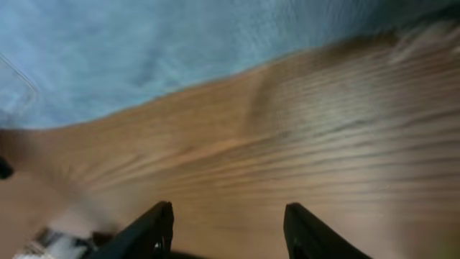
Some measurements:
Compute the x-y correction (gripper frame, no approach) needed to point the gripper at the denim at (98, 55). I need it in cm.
left: 10.0 cm, up: 4.9 cm
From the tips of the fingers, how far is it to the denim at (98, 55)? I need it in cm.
15.8 cm
